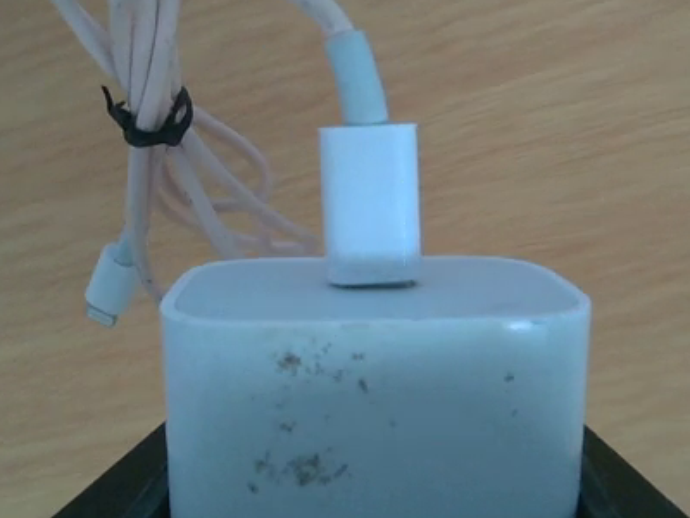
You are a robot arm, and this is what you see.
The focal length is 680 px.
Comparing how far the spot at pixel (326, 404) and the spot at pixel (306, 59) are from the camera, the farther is the spot at pixel (306, 59).
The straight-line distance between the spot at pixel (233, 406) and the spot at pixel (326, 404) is 0.8 cm.
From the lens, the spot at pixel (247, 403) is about 6.1 cm away.
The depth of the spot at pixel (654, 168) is 18.4 cm.
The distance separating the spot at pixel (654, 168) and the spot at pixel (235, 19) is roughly 13.4 cm.
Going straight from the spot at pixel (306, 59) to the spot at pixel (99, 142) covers 7.0 cm.
